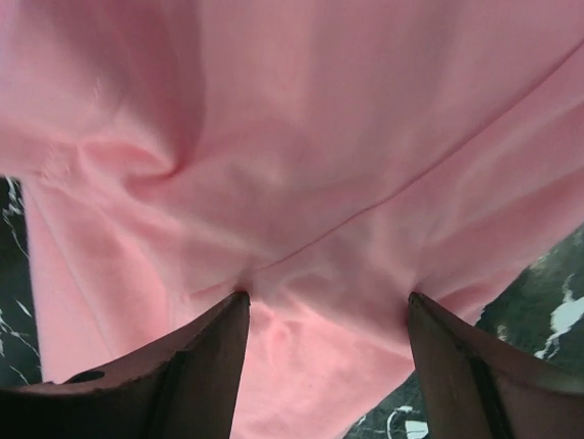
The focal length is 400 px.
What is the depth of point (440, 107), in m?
0.110
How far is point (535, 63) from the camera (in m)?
0.102
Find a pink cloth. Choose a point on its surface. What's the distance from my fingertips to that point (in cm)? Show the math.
Where the fingertips would meet: pixel (325, 301), depth ~ 14.9 cm
Pink cloth: pixel (326, 153), depth ~ 12.1 cm
Ahead = object depth - fingertip depth = 12.1 - 14.9 = -2.8 cm
Right of the fingertips ~ 0.1 cm
Down from the fingertips ~ -4.8 cm
Straight-line distance = sqrt(ahead**2 + right**2 + down**2) = sqrt((-2.8)**2 + 0.1**2 + (-4.8)**2) = 5.6 cm
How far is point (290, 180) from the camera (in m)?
0.127
